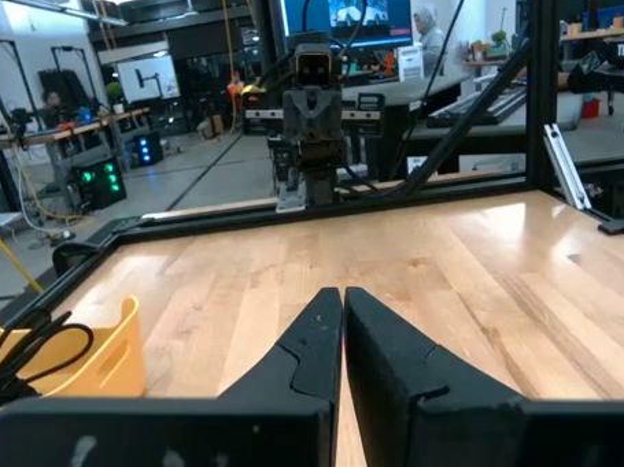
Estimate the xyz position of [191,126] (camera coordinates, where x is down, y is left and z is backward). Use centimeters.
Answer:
(-130.7, 148.0, -538.9)

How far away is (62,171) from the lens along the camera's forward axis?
4.387 meters

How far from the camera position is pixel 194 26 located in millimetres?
4994

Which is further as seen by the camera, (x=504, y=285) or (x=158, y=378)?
(x=504, y=285)

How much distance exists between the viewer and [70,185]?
4.452 metres

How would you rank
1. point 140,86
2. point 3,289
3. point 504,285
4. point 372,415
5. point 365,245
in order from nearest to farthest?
1. point 372,415
2. point 504,285
3. point 365,245
4. point 3,289
5. point 140,86

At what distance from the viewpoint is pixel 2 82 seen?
164.39 inches

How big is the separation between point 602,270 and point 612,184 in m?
0.345

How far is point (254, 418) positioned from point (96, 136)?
5713 mm

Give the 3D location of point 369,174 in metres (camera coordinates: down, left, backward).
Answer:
(-0.144, -0.139, -1.088)

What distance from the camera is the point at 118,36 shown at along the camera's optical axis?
5.010 metres

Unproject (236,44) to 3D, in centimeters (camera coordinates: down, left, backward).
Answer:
(-213.2, 85.5, -497.4)

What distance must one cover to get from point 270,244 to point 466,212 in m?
0.305

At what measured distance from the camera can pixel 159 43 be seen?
5043mm

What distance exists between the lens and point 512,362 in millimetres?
352

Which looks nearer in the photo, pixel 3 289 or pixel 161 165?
pixel 3 289

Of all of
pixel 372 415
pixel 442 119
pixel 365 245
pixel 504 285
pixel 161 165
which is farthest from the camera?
pixel 161 165

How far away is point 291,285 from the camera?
53.8 centimetres

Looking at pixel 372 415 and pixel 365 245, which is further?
pixel 365 245

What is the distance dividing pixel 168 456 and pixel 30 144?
15.441 ft

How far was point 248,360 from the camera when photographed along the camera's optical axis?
0.406m

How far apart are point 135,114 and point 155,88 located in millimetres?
404

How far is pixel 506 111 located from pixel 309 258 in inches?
24.09
